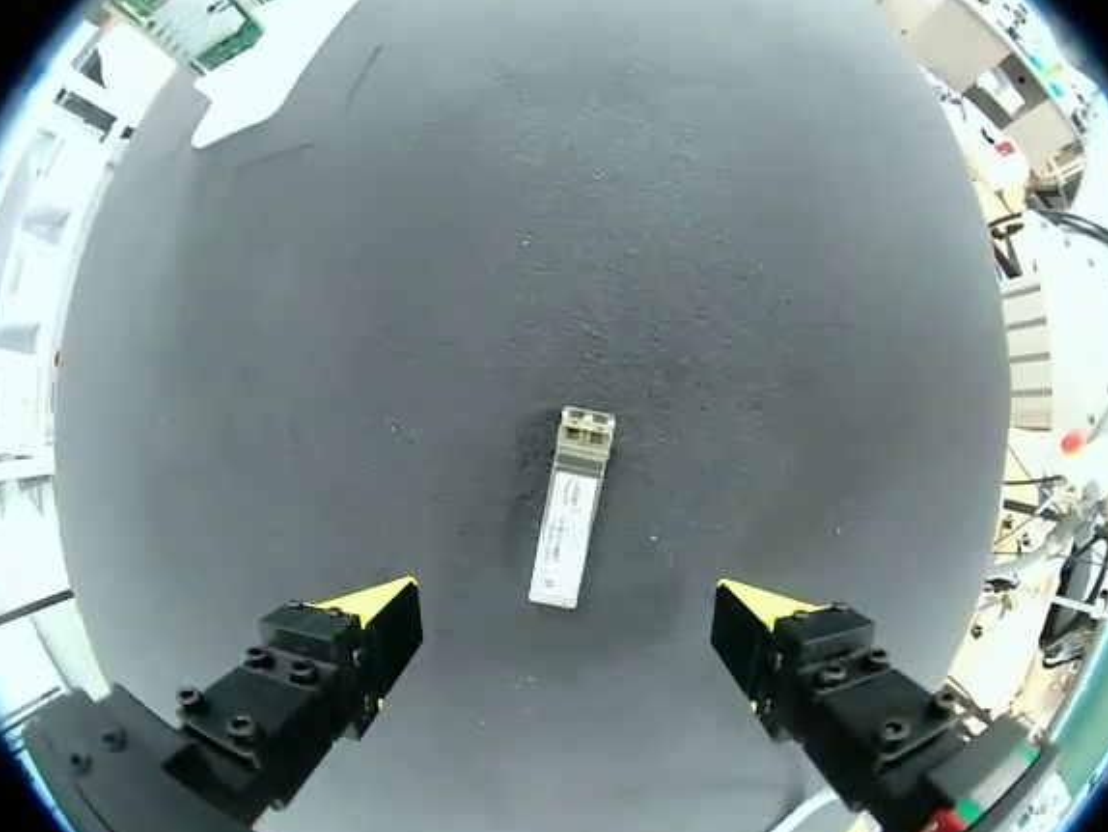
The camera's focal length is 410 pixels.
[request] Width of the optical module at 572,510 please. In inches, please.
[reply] 0.5 in
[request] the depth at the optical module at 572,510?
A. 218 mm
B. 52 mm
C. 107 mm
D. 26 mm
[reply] C
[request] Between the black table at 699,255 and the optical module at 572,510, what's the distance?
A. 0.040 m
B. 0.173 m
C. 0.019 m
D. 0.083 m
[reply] D
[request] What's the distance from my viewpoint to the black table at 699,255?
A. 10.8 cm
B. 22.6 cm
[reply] A
